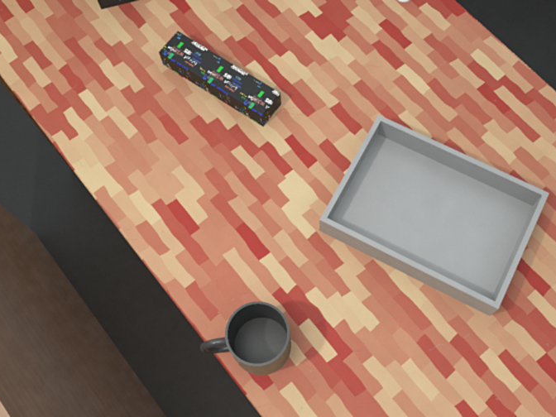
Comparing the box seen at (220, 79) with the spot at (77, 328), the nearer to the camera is the box seen at (220, 79).
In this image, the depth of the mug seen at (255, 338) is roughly 910 millimeters.
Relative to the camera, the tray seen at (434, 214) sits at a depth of 964 millimeters.
